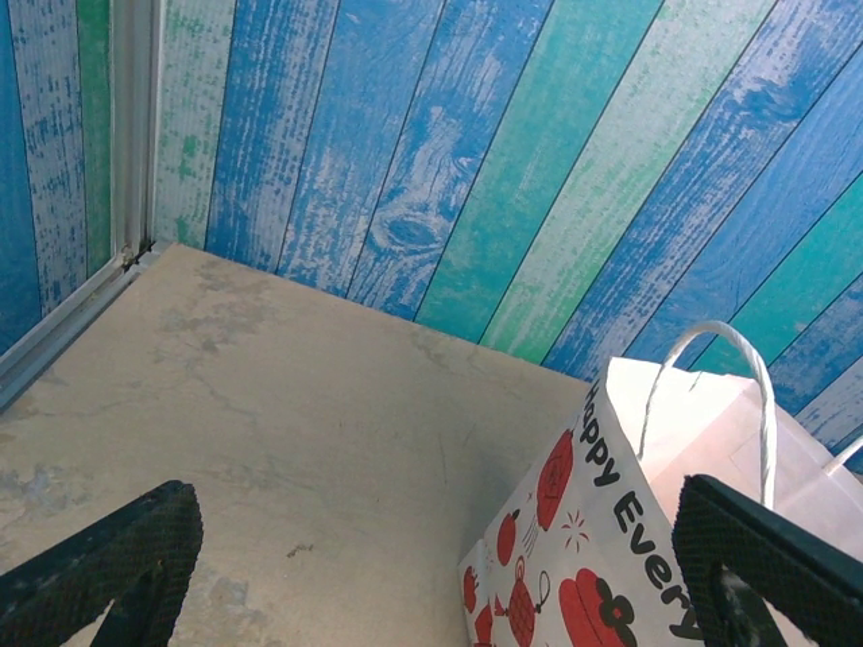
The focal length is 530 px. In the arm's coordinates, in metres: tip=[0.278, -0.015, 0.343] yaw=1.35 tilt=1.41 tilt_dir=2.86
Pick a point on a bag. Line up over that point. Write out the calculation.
Bag: pixel (614, 538)
Where the gripper would land: below the image
Offset right in the image ≈ 0.128 m
Offset up in the image ≈ 0.080 m
Image right, in the arm's axes = (cos(yaw), sin(yaw)) = (cos(1.35), sin(1.35)) = (0.219, 0.976)
Image up, in the arm's axes = (-sin(yaw), cos(yaw)) = (-0.976, 0.219)
Move = offset right × image right + offset up × image up = 0.128 × (0.219, 0.976) + 0.080 × (-0.976, 0.219) = (-0.050, 0.142) m
Goal = tip + move = (0.278, -0.015) + (-0.050, 0.142) = (0.228, 0.127) m
Length of the move = √((-0.050)² + 0.142²) = 0.151 m
Lined up already (within 0.02 m)? 0.151 ≥ 0.02, so no
